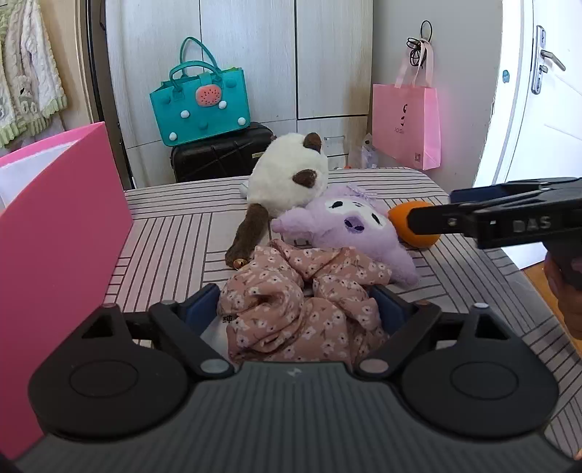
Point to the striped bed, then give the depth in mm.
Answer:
(175,233), 239 mm

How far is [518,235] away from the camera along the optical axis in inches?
4.12

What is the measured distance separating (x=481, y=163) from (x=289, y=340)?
740 mm

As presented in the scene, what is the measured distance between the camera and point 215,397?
0.045 metres

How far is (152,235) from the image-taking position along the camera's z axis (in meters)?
0.234

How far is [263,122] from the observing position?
101.9cm

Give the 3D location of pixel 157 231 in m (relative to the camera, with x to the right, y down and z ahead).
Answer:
(-0.130, 0.007, 0.239)

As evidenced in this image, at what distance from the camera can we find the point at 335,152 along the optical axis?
1.201 m

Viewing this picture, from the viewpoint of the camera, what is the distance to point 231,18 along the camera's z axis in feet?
2.418

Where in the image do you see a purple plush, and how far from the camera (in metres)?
[349, 225], 0.193 metres

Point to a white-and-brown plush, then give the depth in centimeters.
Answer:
(287, 174), 21.8 centimeters

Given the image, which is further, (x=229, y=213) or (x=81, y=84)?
(x=81, y=84)

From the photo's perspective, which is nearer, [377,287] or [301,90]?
[377,287]

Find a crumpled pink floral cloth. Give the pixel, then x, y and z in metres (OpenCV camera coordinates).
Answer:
(291, 302), at (-0.001, 0.036, 0.123)

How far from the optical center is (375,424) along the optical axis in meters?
0.038

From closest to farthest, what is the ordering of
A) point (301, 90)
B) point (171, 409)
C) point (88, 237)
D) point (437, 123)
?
1. point (171, 409)
2. point (88, 237)
3. point (437, 123)
4. point (301, 90)

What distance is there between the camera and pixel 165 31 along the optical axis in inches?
27.02

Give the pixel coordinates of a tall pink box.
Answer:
(55, 236)

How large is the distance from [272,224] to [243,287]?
63 millimetres

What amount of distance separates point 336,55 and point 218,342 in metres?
1.102

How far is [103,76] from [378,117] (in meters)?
1.187

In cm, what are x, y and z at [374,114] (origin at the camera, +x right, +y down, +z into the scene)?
(30.8, -41.3, 93.6)
